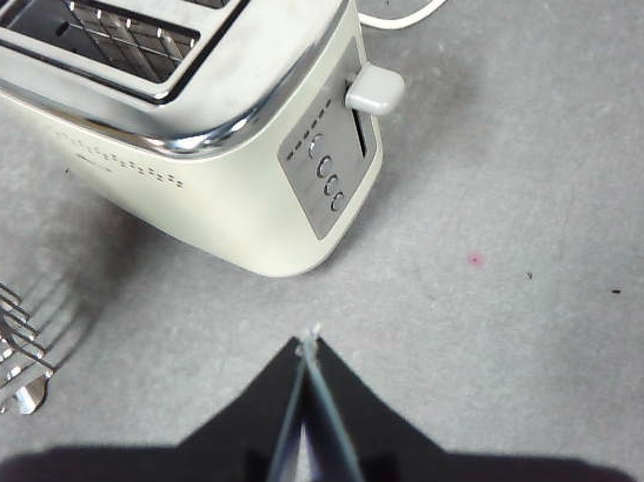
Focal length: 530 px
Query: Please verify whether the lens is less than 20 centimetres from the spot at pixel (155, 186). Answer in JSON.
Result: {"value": false}
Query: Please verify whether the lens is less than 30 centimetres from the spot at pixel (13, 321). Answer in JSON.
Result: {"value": false}
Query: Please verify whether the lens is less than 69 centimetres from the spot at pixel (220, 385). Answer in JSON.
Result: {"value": true}
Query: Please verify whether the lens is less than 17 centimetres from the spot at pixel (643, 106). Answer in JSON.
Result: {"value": false}
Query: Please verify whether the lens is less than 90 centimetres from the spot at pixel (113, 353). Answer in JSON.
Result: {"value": true}
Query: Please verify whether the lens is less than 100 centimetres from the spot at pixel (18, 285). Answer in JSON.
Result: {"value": true}
